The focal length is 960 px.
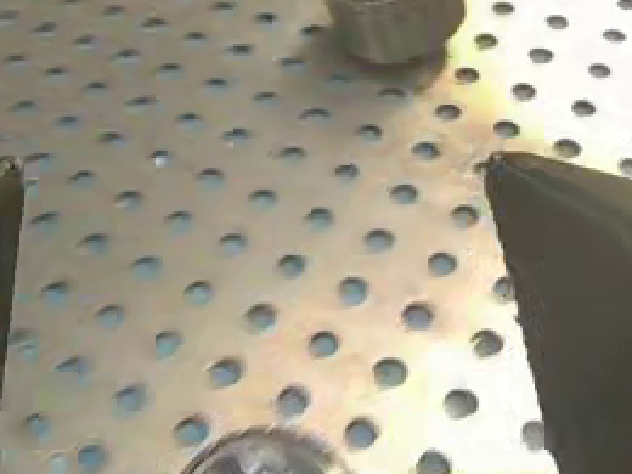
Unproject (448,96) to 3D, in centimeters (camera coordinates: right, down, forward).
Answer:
(3.4, -3.7, 25.3)

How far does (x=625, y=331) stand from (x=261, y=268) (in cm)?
14.4

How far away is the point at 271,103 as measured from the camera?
0.837 feet

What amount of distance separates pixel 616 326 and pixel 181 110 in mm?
185

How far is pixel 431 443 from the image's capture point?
0.195 metres

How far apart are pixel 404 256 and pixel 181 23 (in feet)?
0.345

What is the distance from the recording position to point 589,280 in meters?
0.089

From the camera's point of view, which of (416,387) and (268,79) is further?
(268,79)

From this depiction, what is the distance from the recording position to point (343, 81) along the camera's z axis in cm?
25.9

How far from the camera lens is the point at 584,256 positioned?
0.090m

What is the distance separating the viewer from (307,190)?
235mm

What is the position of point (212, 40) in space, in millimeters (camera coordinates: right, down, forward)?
(-30, -57, 271)

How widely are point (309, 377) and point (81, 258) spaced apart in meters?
0.063

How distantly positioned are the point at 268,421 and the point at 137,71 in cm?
11.5

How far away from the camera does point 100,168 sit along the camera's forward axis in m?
0.243

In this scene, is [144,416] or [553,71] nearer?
[144,416]

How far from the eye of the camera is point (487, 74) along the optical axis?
257 millimetres

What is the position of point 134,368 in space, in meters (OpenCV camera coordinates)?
(-0.039, 0.029, 0.207)

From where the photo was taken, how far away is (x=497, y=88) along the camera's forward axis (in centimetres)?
25.4
